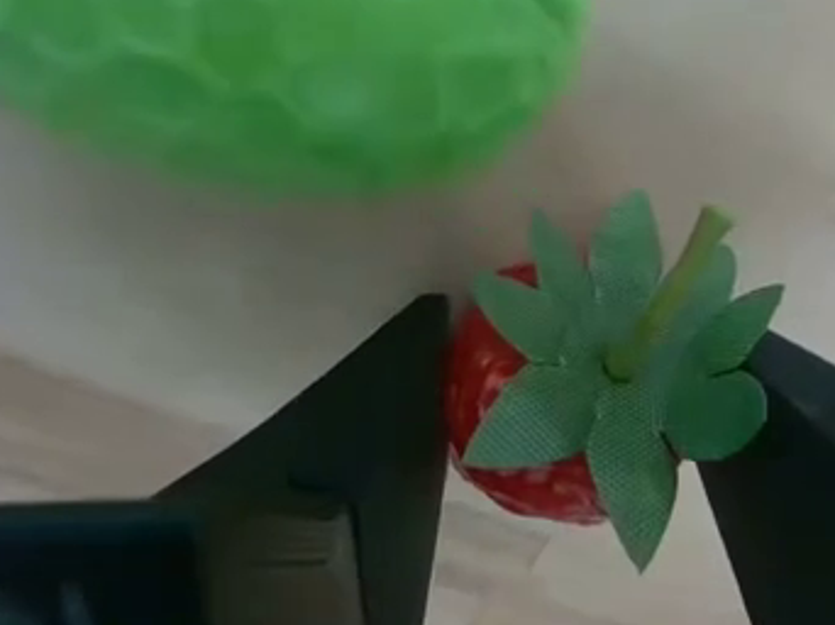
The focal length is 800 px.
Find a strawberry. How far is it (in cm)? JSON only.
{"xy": [572, 406], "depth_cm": 8.9}
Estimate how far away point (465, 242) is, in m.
0.110
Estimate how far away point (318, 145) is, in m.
0.064
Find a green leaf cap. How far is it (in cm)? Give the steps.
Position in the image: (623, 367)
Edge pixels: (489, 274), (754, 435)
Size in the image = √((754 − 489)² + (435 − 274)²) = 310 px
Physical size ≈ 3.5 cm
Depth = focal length × physical size / size in the image = 800 × 3.5 / 310 = 9.0 cm
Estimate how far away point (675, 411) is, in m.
0.088
